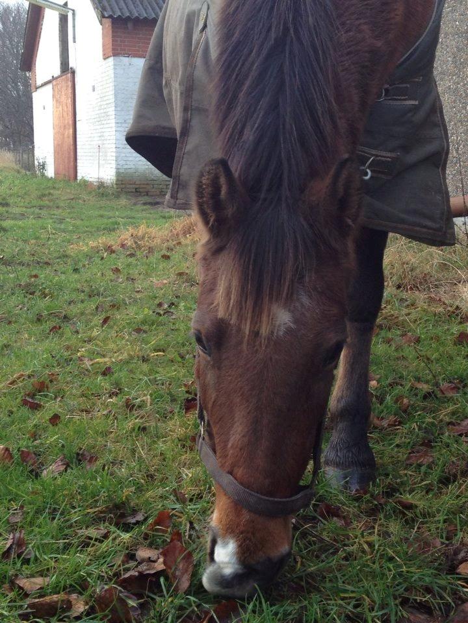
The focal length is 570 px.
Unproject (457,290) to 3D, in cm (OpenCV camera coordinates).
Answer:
(197, -19, 500)

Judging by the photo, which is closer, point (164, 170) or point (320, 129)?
point (320, 129)

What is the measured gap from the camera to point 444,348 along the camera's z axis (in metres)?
3.95

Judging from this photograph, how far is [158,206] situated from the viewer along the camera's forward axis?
1300 centimetres

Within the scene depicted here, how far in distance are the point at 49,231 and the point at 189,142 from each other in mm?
7136

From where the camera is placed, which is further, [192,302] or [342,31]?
[192,302]

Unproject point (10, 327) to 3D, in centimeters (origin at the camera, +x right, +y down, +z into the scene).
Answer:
(-180, 13, 456)

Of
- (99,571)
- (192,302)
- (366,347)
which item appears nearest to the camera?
(99,571)

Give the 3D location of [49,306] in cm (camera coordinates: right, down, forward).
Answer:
(-163, -4, 502)

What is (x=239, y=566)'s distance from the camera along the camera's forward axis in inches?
59.9

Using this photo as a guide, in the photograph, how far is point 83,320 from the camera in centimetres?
476

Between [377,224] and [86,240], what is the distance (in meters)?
6.59

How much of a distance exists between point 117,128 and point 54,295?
408 inches

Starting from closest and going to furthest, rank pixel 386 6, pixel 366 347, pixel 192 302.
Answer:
pixel 386 6
pixel 366 347
pixel 192 302

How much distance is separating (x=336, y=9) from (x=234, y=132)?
2.43 ft

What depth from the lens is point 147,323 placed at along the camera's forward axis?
15.3 ft

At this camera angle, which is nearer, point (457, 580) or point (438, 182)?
point (457, 580)

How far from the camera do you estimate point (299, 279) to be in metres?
1.59

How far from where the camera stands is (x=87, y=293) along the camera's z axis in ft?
18.0

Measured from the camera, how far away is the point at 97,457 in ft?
8.81

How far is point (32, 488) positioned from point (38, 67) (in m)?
23.6

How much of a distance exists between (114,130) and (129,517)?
13.8 m

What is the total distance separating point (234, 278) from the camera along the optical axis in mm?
1558
